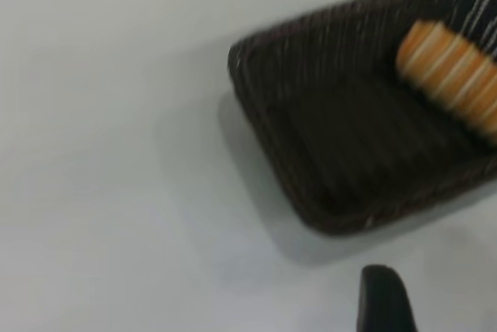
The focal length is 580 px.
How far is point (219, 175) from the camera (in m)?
0.557
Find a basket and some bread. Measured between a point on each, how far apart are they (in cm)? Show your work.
Basket: pixel (363, 154), depth: about 56.4 cm
Bread: pixel (460, 78), depth: about 56.3 cm
Offset across the image: about 11.8 cm
Depth offset = 56.4 - 56.3 = 0.1 cm
Distance = sqrt(offset across the image^2 + depth offset^2) = sqrt(11.8^2 + 0.1^2) = 11.8 cm
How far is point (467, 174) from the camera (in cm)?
46.1
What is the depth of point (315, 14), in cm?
51.3
